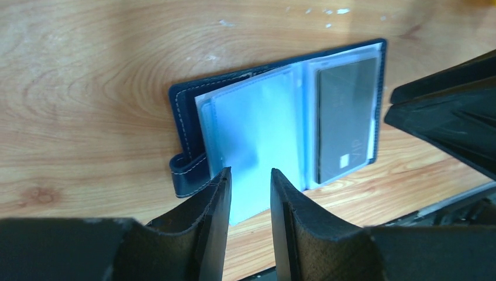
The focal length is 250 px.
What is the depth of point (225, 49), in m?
0.136
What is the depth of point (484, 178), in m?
0.384
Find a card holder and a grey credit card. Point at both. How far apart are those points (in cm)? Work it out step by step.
Card holder: at (261, 121), depth ≈ 15.1 cm
Grey credit card: at (347, 81), depth ≈ 17.1 cm
Gap across the image ≈ 6.6 cm
Depth gap = 17.1 − 15.1 = 2.0 cm
Distance = √(gap across the image² + depth gap²) = √(6.6² + 2.0²) = 6.9 cm
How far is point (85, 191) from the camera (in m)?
0.132
